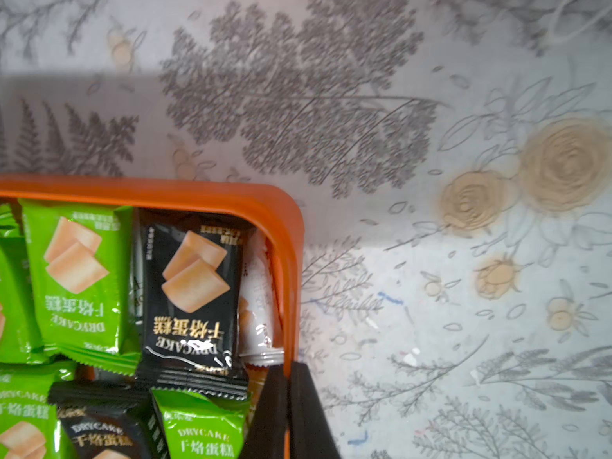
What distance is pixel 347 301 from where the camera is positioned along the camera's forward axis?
0.470 ft

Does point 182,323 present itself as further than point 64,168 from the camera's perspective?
No

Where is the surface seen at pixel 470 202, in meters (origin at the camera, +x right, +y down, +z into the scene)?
(0.077, -0.012, 0.130)

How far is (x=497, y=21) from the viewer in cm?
11.5

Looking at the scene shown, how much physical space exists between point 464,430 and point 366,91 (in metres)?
0.180

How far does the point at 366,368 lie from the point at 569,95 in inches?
5.97

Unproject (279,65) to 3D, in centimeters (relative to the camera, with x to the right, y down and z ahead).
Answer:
(-1.3, -7.1, 12.1)

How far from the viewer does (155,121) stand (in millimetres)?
128

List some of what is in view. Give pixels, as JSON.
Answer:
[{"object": "storage box", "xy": [119, 188]}]

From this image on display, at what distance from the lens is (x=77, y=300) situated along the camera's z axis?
4.40 inches

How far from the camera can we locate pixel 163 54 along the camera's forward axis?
0.397 ft

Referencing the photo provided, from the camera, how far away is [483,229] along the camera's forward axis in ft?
0.436

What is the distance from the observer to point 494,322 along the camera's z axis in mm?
143

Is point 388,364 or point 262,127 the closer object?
point 262,127

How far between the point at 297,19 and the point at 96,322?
157 mm

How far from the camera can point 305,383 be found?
81 mm

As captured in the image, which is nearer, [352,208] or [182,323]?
[182,323]

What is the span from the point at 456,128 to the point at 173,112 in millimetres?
135
